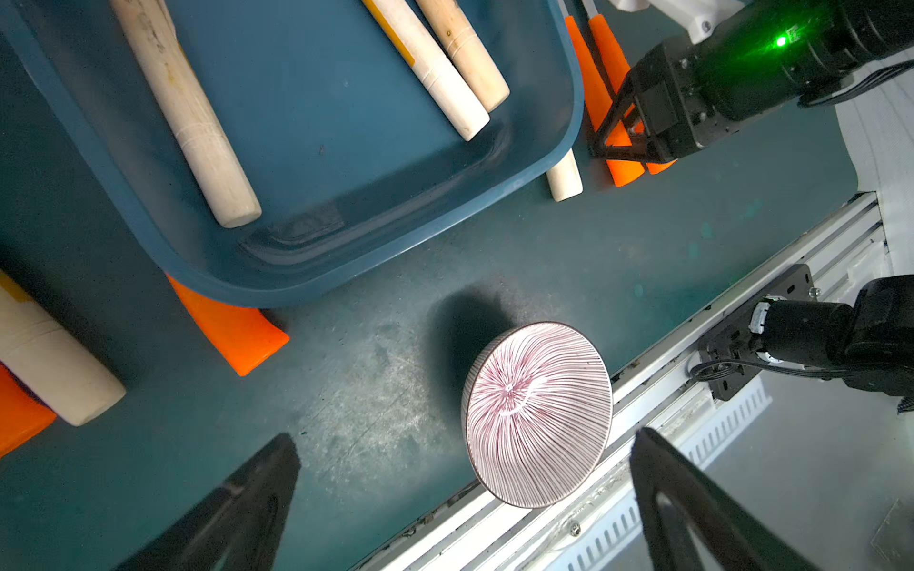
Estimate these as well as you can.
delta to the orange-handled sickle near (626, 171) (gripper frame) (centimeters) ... right 16, then up 4, then forward 23
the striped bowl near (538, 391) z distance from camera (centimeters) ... 26
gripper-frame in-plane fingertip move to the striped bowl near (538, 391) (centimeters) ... right 7, then down 10
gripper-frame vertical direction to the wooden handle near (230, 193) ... up
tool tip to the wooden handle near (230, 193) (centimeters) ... 18
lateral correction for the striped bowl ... right
